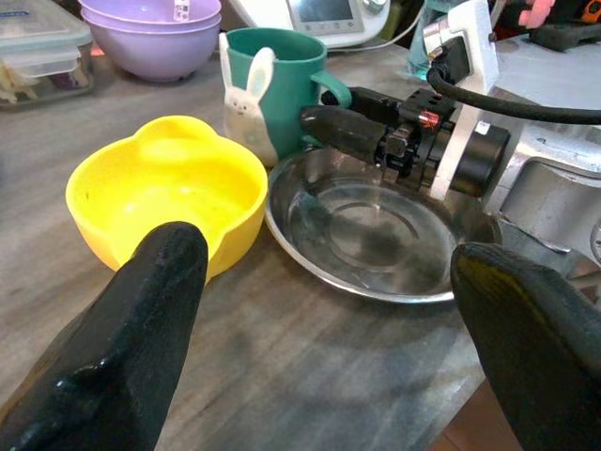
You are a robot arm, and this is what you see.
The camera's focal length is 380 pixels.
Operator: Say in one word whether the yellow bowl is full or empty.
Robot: Empty
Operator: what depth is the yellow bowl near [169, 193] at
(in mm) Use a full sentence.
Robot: In this image, the depth of the yellow bowl near [169, 193] is roughly 261 mm.
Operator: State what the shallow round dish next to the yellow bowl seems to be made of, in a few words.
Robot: Shiny metal, likely stainless steel
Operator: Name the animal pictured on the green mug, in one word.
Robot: Rabbit
